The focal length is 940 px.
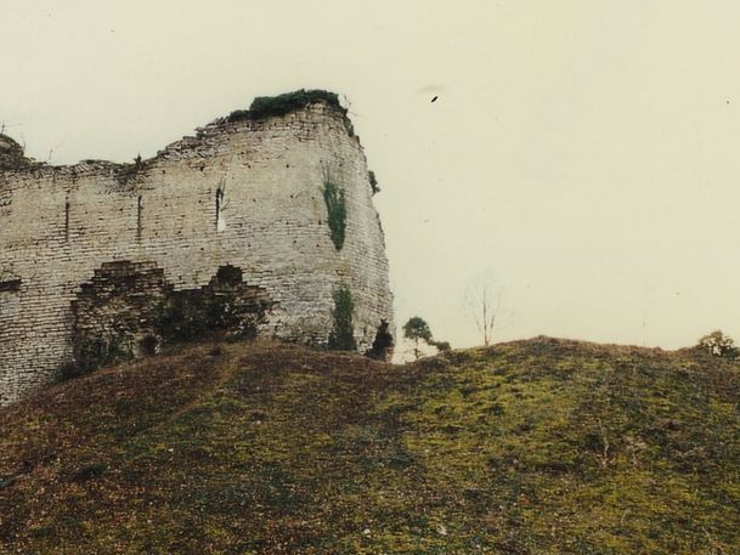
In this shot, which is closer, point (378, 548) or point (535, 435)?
point (378, 548)

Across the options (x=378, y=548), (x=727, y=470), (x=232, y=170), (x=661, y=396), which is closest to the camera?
(x=378, y=548)

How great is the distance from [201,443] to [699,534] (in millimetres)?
10173

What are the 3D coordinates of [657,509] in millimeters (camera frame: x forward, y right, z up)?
(16683, 5197, -4187)

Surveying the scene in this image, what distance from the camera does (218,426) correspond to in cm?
2075

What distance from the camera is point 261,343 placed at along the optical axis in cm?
2726

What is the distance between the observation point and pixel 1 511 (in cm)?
1822

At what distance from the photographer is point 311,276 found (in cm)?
2790

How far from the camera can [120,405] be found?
23.2 m

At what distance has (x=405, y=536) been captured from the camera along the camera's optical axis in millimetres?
15669

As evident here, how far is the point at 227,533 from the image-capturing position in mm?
16096

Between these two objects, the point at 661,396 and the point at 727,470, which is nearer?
the point at 727,470

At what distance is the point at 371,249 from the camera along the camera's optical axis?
30.3m

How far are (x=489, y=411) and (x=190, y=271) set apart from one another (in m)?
11.8

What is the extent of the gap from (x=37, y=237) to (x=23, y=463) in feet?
39.3

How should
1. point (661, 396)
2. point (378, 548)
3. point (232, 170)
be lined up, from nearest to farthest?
1. point (378, 548)
2. point (661, 396)
3. point (232, 170)

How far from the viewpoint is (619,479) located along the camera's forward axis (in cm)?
1781

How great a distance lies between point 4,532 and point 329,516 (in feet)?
20.2

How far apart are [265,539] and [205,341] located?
43.1 ft

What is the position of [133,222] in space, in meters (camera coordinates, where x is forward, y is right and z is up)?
(30.08, -7.54, 1.73)

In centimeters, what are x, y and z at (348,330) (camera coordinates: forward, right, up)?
(2803, -65, -161)

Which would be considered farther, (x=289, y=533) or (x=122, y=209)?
(x=122, y=209)

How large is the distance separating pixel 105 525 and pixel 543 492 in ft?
26.6
